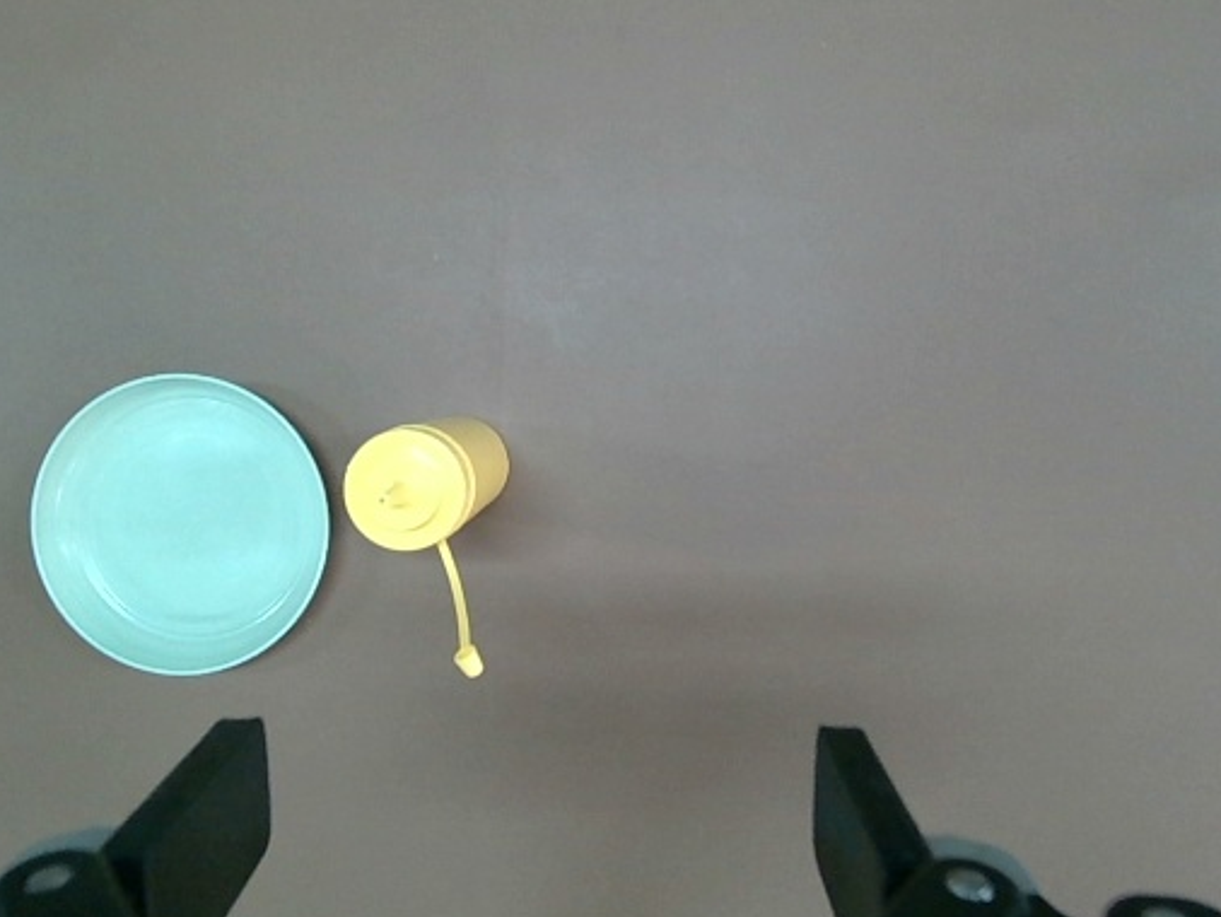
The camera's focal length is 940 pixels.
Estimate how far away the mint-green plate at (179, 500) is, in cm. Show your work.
Physical size ≈ 19.8 cm
Opposite edges: (179, 375), (179, 674)
Apparent size = 674 - 375 = 299 px
Distance from the camera = focal length · physical size / apparent size = 940 · 19.8 / 299 = 62.2 cm
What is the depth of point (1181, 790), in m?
0.623
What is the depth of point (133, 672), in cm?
63.5
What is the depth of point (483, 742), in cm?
63.1
